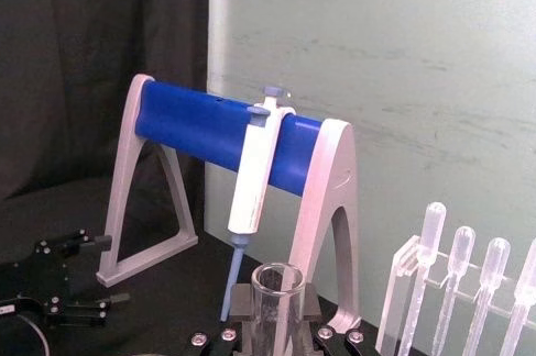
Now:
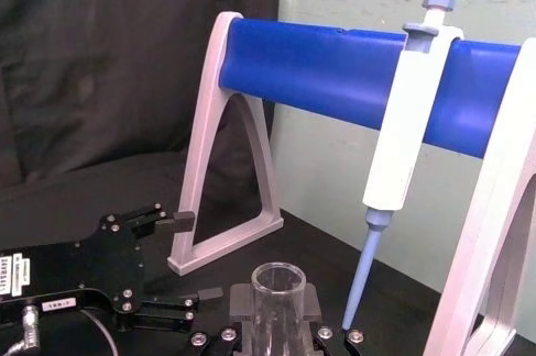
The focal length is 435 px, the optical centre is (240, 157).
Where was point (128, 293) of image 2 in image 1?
[55, 300]
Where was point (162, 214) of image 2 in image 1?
[85, 238]
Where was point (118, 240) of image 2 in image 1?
[49, 260]
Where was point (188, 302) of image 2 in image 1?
[102, 305]
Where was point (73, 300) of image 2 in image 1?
[12, 307]
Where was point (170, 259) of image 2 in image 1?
[98, 274]
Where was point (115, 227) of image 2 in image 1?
[46, 250]
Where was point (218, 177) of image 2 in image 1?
[146, 201]
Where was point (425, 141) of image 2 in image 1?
[270, 183]
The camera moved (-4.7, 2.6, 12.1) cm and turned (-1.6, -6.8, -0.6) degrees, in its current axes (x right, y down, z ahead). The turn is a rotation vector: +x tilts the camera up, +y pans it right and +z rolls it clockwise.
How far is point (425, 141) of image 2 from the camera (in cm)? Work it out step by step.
Same point in image 1: (270, 183)
Lens distortion: small
Without the rotation = (270, 183) rotated by (1.6, 6.8, 0.6) degrees = (322, 172)
Parallax in x = 322 - 425 = -103 px
Pixels from centre = 322 - 240 = 82 px
Depth = (focal length * move right - pixels from centre * move ahead) / parallax = (435 * (-4.7) - 82 * 12.1) / (-103) = (-2044.5 - 992.2) / (-103) = -3036.7 / (-103) = 29.5 cm
